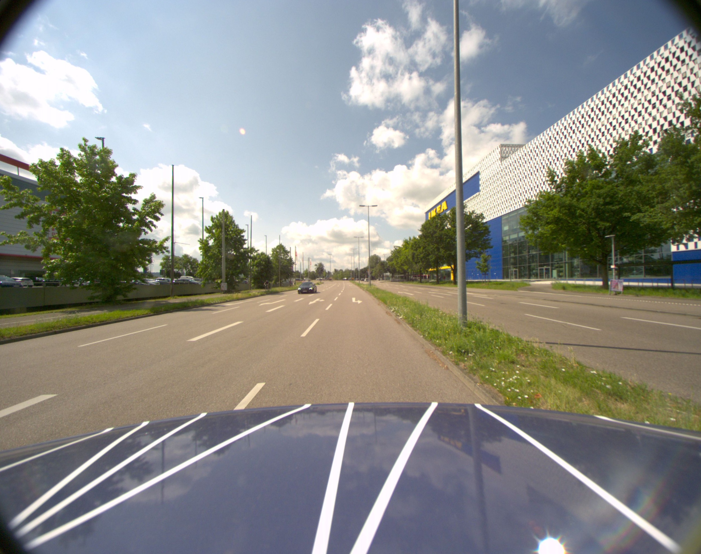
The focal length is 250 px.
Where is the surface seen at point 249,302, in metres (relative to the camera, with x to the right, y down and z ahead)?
(-8.17, 1.80, 19.55)

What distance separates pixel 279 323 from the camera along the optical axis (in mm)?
9547

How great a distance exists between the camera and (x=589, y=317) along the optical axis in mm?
10274

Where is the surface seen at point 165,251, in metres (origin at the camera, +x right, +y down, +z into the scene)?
(-13.91, -2.07, 18.40)

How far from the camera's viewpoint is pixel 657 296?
16.6m

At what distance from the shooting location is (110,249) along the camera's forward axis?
50.8 feet

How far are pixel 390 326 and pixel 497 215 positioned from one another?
63.8 metres

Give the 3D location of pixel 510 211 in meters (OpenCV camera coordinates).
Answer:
(35.34, -15.20, 54.97)

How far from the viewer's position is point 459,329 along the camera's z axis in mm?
5521

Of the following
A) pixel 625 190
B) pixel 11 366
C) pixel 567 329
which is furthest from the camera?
pixel 625 190

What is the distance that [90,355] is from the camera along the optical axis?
6039 mm

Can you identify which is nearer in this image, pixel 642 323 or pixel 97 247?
pixel 642 323

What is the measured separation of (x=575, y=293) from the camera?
72.9 feet

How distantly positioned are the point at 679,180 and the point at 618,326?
13.8 meters

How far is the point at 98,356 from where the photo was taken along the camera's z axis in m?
5.94

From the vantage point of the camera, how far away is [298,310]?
13587mm

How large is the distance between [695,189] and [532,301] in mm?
11064

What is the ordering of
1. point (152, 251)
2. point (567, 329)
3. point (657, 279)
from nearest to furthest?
1. point (567, 329)
2. point (152, 251)
3. point (657, 279)

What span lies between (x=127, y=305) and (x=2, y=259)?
7001cm

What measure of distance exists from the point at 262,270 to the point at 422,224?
3506cm

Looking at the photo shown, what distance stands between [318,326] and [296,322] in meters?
1.41

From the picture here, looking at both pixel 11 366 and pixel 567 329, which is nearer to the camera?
pixel 11 366

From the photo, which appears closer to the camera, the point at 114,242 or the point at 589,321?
the point at 589,321
